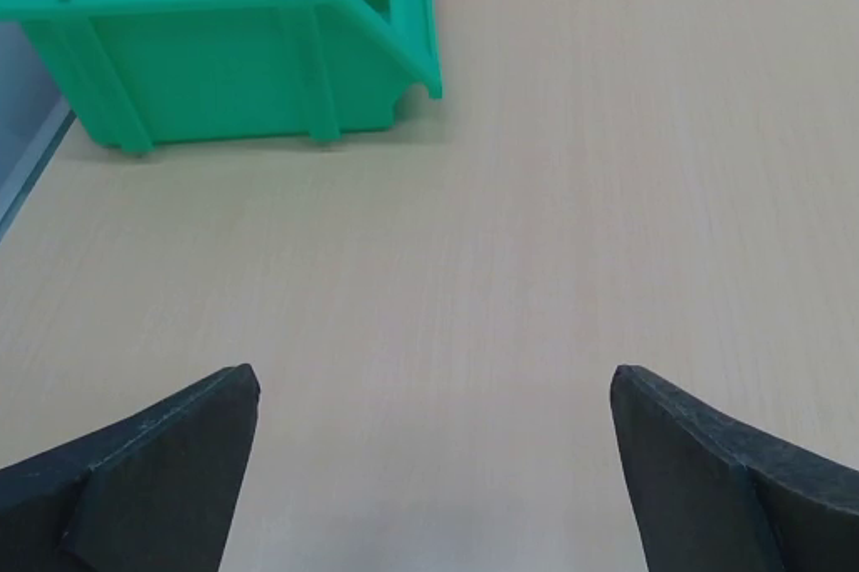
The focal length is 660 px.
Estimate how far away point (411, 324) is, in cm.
25.8
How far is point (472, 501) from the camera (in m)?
0.22
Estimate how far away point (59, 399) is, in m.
0.24
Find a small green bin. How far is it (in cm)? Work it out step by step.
Position in the image: (185, 19)
Edges: (22, 25), (434, 25)
Size in the image = 434 − 22 = 412 px
Physical size ≈ 17.4 cm
Depth = focal length × physical size ÷ size in the image = 660 × 17.4 ÷ 412 = 27.9 cm
